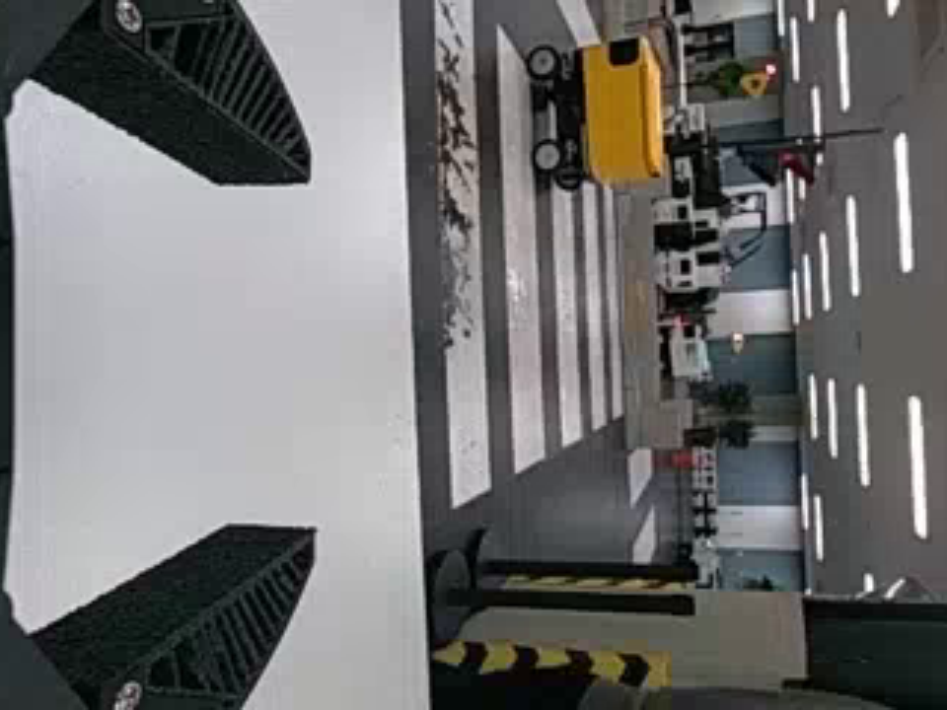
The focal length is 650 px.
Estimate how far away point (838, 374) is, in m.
9.334
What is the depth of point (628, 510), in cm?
639.5
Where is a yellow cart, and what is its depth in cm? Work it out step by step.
Location: (599, 81)
Edge pixels: (593, 47), (601, 180)
Apparent span = sqrt((601 - 593)^2 + (180 - 47)^2) = 133 px
Actual span: about 71.3 cm
Distance from the camera = focal length * actual span / apparent span = 650 * 71.3 / 133 = 348.5 cm
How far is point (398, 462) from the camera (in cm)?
55.3
